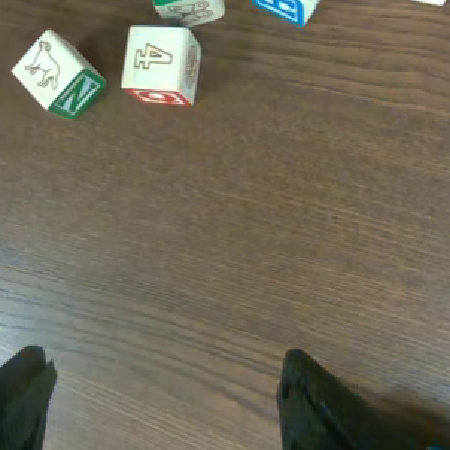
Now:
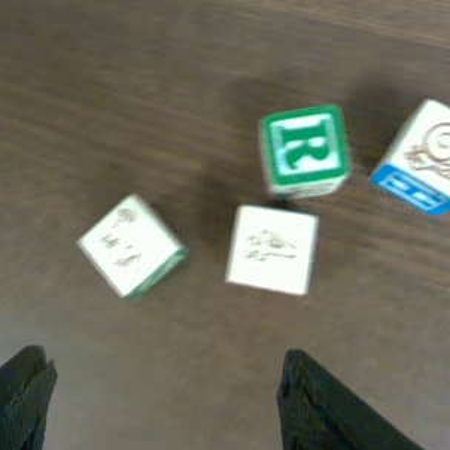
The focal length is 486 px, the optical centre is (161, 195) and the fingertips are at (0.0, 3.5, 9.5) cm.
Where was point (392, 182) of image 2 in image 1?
out of view
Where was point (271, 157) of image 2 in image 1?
out of view
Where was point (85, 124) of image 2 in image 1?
out of view
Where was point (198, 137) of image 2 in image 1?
out of view
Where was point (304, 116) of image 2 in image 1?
out of view
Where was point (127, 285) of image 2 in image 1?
[47, 100]
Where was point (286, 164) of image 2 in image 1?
out of view
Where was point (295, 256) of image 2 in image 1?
[171, 62]
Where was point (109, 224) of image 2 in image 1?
[32, 54]
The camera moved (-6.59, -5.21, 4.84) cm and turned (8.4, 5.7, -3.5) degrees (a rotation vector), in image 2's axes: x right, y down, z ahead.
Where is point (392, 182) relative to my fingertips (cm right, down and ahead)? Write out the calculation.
Match in image 1: out of view, so can't triangulate
Depth by eye ~ 19.8 cm
Right of the camera = (x - centre x) * depth / focal length = (392 - 161) * 19.8 / 486 = 9.4 cm
Down from the camera = (y - centre y) * depth / focal length = (182 - 195) * 19.8 / 486 = -0.5 cm
Offset = (right, down, depth) - fingertips = (9.4, -0.5, 19.8) - (0.0, 3.5, 9.5) = (9.4, -4.0, 10.3) cm
Would the fingertips close on that exact spot? no
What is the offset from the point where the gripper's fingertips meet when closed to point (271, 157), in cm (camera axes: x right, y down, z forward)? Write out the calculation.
Match in image 1: out of view, so can't triangulate
Depth by eye ~ 19.2 cm
Right of the camera = (x - centre x) * depth / focal length = (271 - 161) * 19.2 / 486 = 4.3 cm
Down from the camera = (y - centre y) * depth / focal length = (157 - 195) * 19.2 / 486 = -1.5 cm
Offset = (right, down, depth) - fingertips = (4.3, -1.5, 19.2) - (0.0, 3.5, 9.5) = (4.3, -5.0, 9.7) cm
Would the fingertips close on that exact spot? no
